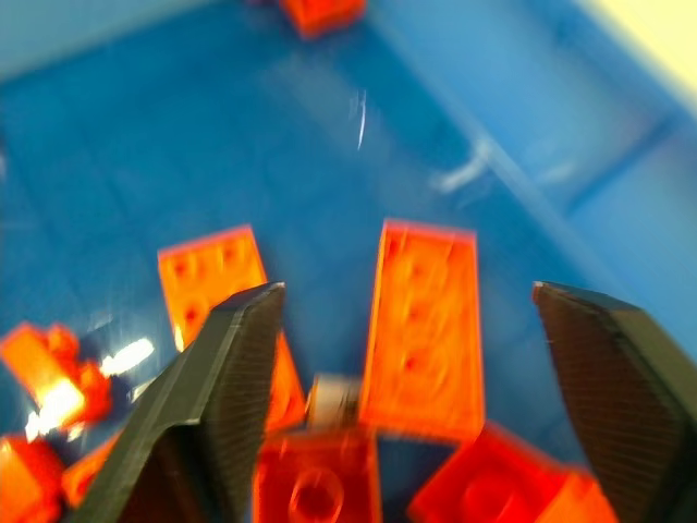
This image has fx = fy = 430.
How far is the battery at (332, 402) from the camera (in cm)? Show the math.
Real size ~ 1.4 cm
Opposite edges: (308, 400), (357, 405)
Size in pixels = sqrt((357 - 308)**2 + (405 - 400)**2) = 49 px
Depth = focal length * real size / size in pixels = 430 * 1.4 / 49 = 12.3 cm
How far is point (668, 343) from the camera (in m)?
0.068
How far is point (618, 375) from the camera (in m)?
0.071
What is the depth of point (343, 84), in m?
0.179
